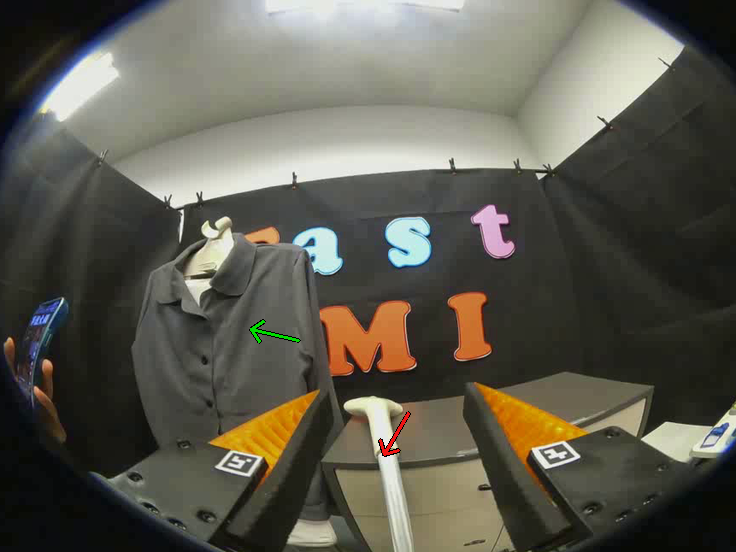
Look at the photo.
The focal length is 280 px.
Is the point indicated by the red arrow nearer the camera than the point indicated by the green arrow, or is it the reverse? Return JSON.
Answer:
{"result": "point indicated by the red arrow"}
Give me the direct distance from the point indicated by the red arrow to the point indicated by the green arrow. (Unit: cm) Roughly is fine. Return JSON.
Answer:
{"result_cm": 32}
